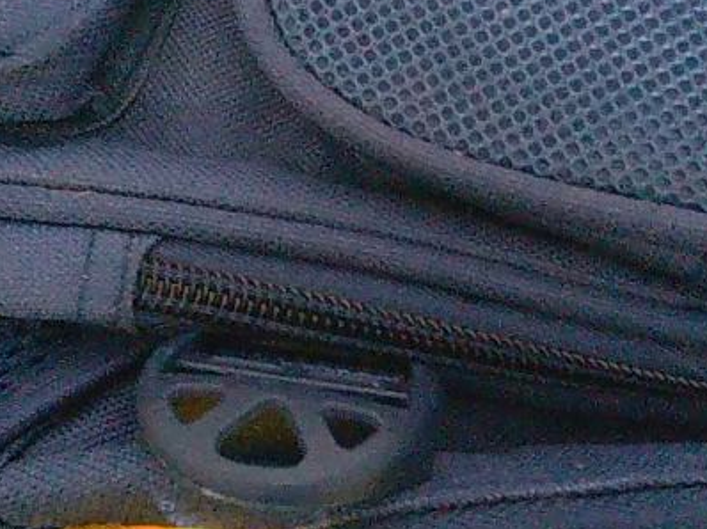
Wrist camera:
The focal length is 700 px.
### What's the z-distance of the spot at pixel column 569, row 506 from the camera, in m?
around 0.07 m

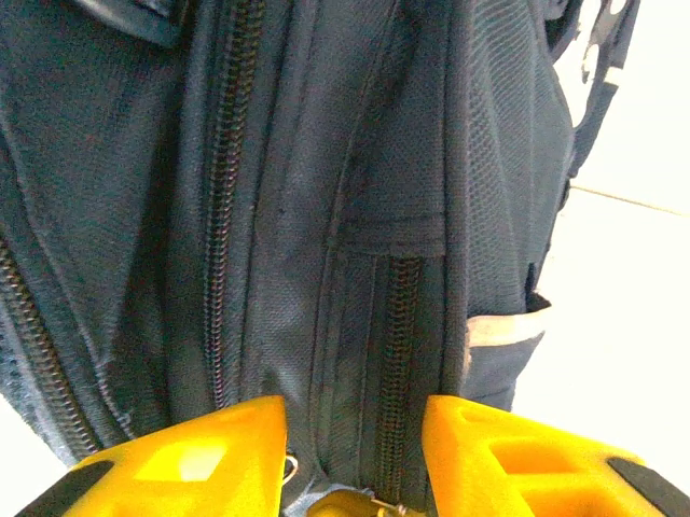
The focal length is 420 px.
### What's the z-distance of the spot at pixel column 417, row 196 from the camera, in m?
around 0.09 m

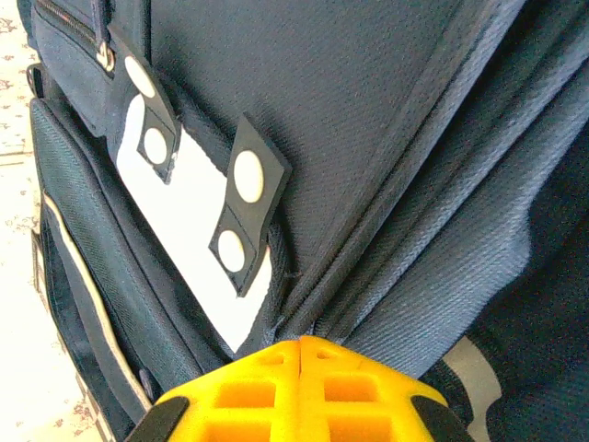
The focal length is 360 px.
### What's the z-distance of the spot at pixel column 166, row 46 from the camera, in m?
around 0.14 m

